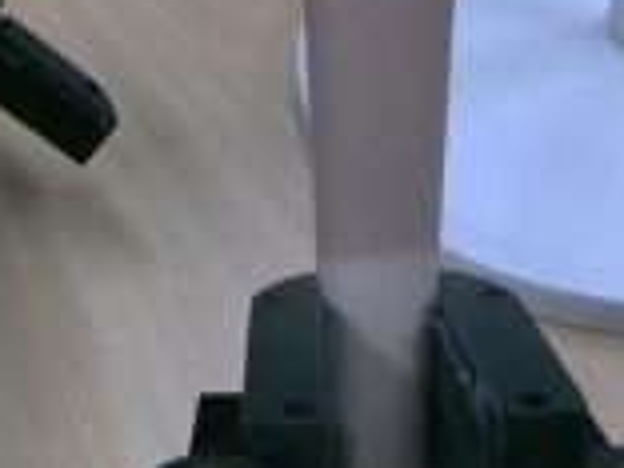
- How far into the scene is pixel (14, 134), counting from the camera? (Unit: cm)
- 29.0 cm
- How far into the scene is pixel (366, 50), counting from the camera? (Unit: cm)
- 8.1 cm
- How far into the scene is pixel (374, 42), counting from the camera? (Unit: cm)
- 8.1 cm
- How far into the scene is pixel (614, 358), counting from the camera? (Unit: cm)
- 20.9 cm
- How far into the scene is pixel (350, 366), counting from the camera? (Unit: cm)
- 9.3 cm
